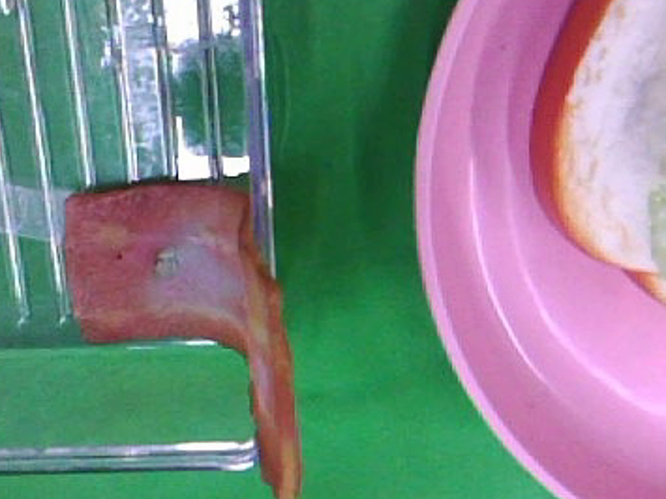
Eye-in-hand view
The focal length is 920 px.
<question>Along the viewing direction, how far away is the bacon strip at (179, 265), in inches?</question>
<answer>The camera is 9.5 in from the bacon strip at (179, 265).</answer>
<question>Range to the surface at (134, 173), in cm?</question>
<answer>Estimated at 23.6 cm.</answer>
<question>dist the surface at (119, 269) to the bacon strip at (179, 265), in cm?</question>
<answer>Just about 1.5 cm.</answer>
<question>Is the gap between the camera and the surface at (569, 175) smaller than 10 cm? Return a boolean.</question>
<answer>False</answer>
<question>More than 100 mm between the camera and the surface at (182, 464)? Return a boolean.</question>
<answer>True</answer>
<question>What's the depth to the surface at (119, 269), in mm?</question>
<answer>Roughly 240 mm.</answer>
